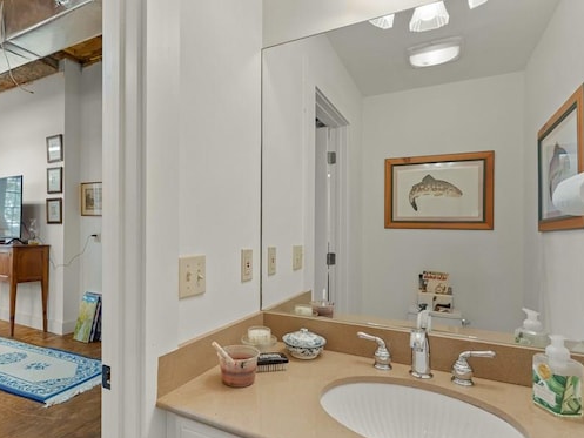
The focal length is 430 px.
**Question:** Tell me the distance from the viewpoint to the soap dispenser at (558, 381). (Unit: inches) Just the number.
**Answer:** 33.7

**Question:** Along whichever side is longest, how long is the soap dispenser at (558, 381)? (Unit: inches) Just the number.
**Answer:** 6.5

